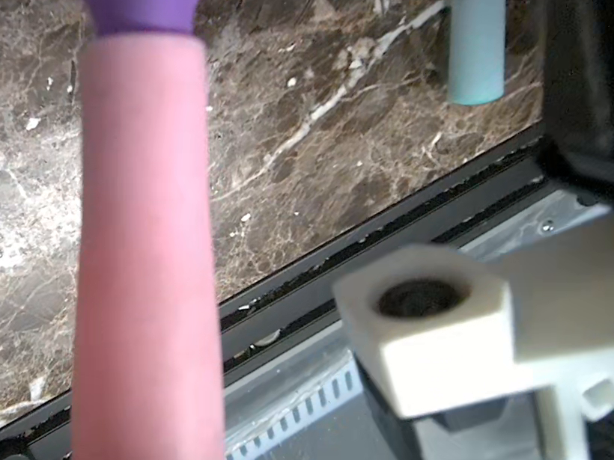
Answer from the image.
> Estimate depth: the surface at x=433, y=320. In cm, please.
Its depth is about 12.3 cm.
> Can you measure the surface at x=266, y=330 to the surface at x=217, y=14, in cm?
That's roughly 18.2 cm.
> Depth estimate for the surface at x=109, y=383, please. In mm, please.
65 mm or so.
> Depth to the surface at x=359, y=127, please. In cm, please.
The camera is 31.4 cm from the surface at x=359, y=127.
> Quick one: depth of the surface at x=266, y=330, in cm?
Looks like 33.0 cm.
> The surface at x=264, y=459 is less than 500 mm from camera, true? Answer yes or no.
Yes.
